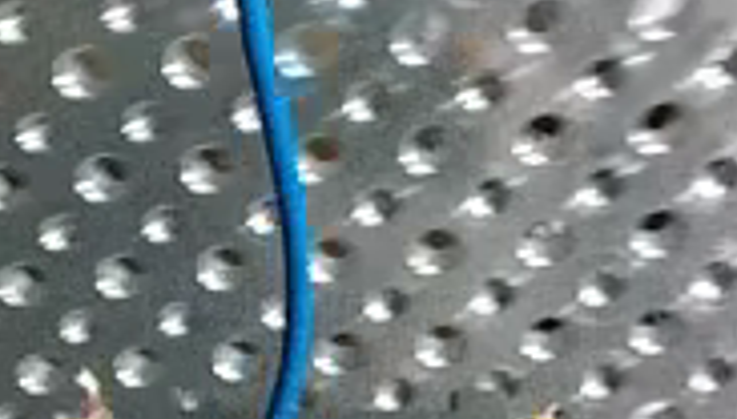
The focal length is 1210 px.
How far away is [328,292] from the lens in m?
0.230

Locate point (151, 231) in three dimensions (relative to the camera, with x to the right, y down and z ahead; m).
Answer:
(-0.041, 0.004, 0.227)

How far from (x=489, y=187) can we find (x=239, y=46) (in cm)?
5.2

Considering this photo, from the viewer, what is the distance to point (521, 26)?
0.211 meters

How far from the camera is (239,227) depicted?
225 mm

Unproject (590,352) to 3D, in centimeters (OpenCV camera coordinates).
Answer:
(4.2, 2.7, 23.3)

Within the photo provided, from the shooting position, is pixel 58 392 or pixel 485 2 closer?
pixel 485 2

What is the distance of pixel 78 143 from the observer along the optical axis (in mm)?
220

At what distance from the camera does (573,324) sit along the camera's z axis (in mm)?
231

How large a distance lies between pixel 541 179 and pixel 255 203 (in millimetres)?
52

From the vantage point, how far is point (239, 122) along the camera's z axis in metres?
0.218

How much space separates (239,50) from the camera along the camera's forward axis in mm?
213

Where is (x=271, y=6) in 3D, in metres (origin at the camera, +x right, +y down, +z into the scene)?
(-0.017, -0.035, 0.210)

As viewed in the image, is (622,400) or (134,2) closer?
(134,2)

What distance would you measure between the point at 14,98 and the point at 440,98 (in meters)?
0.077

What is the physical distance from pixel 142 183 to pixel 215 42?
3.0 cm

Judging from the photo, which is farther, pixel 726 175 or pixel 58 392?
pixel 58 392

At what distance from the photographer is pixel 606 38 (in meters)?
0.211

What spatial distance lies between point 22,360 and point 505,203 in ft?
0.329

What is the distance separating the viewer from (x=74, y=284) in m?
0.231

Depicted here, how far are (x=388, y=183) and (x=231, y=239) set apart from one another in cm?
3.1
